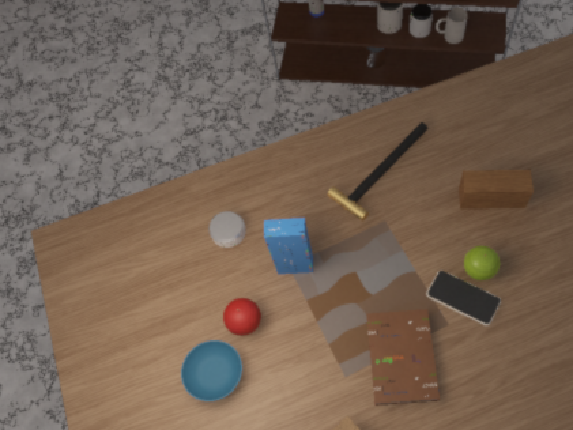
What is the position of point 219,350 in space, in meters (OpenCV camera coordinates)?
(-0.146, 0.297, 1.269)

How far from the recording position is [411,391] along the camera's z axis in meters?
1.16

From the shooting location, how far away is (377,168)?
56.11 inches

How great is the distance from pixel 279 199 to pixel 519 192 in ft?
1.85

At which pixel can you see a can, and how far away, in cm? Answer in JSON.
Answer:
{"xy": [227, 229], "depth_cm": 138.4}

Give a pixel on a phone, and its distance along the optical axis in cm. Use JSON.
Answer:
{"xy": [463, 297], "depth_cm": 125.7}

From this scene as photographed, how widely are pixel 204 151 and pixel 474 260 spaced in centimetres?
134.0

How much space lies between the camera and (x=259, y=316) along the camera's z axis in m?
1.26

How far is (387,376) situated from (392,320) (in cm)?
12.3

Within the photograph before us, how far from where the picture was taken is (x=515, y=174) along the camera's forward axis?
4.280 feet

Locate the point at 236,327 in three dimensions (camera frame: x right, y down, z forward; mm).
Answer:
(-107, 240, 1236)

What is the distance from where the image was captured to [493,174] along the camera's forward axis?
1.31 metres

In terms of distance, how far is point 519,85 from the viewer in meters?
1.52

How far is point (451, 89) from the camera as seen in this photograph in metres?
1.54

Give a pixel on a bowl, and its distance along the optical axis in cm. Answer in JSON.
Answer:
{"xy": [211, 370], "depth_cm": 125.8}

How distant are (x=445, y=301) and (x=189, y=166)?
131.0 centimetres

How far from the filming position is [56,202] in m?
2.28
